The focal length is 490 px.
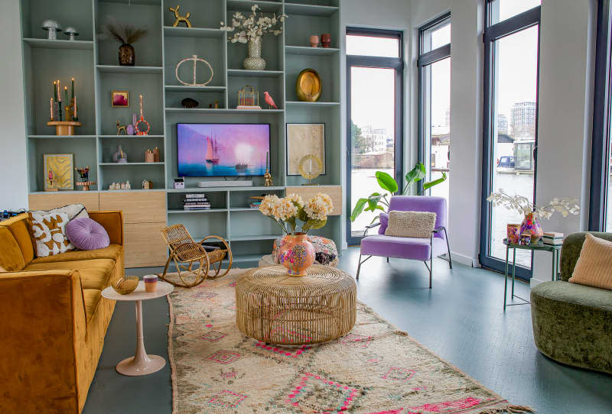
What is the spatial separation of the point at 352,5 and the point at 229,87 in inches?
80.6

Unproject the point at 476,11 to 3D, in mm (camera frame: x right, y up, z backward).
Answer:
(1890, 2171, -5438)

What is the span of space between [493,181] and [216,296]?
10.7ft

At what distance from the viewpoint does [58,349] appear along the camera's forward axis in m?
2.28

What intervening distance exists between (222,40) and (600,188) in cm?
446

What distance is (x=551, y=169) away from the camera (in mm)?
4406

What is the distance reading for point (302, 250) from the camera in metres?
3.37

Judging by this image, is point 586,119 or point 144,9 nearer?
point 586,119

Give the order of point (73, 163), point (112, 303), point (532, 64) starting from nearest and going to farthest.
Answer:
point (112, 303) < point (532, 64) < point (73, 163)

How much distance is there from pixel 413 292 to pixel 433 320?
81 centimetres

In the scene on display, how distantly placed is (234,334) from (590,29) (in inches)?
148

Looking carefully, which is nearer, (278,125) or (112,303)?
(112,303)

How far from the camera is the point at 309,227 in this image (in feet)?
11.3

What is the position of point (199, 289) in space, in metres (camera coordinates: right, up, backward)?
(-1.02, -0.79, -4.69)

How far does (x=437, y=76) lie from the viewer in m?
6.49

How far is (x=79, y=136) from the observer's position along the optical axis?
545cm

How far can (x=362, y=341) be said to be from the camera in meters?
3.29

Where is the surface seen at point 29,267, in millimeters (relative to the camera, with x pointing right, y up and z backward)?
(-2111, -464, -3738)

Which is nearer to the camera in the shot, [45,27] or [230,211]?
[45,27]

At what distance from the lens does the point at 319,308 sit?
314cm

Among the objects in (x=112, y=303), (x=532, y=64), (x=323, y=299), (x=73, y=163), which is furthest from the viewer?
(x=73, y=163)

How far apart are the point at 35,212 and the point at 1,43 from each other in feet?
7.25

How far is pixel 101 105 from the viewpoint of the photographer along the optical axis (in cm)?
584
